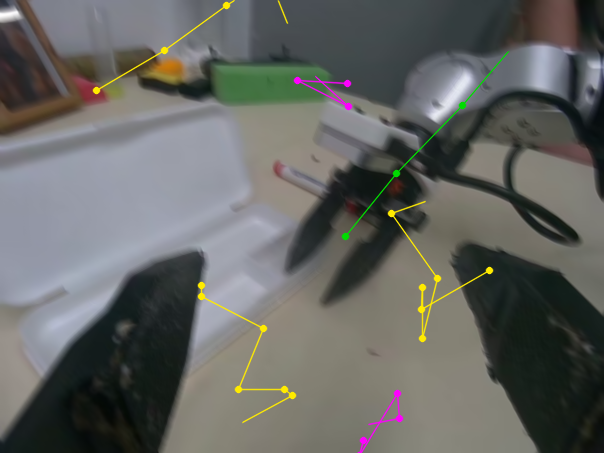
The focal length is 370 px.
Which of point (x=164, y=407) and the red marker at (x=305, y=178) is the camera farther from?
The red marker at (x=305, y=178)
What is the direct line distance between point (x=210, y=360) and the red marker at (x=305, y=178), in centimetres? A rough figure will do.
23cm
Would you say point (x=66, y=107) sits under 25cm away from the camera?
No
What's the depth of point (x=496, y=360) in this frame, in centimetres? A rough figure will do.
8cm
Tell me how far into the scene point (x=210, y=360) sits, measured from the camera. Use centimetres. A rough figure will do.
22cm
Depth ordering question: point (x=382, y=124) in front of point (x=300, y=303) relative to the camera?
Yes
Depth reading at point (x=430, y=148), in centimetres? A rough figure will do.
26cm
